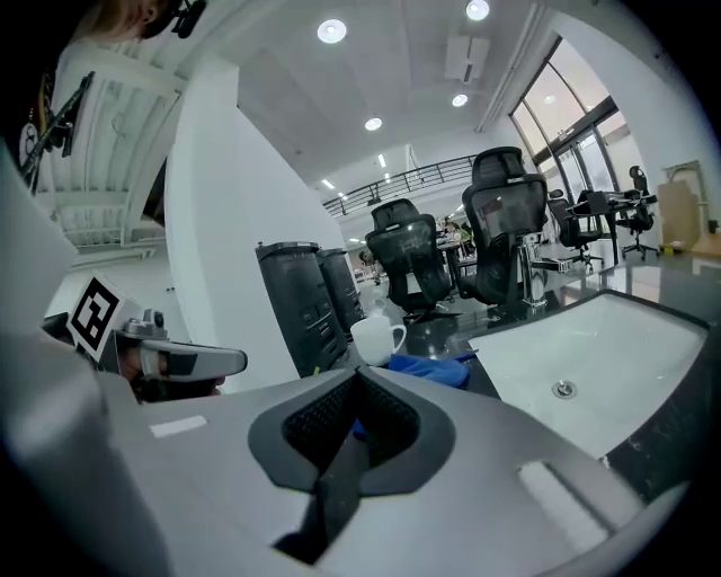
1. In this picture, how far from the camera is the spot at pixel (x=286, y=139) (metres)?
3.73 meters
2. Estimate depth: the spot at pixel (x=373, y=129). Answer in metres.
4.00 meters
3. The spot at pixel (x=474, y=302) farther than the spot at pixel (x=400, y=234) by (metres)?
0.62 meters
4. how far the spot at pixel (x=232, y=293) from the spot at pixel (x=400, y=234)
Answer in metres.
1.00 meters
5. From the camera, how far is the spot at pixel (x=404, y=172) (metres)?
5.05 meters
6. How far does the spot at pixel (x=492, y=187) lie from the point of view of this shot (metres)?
0.59 meters
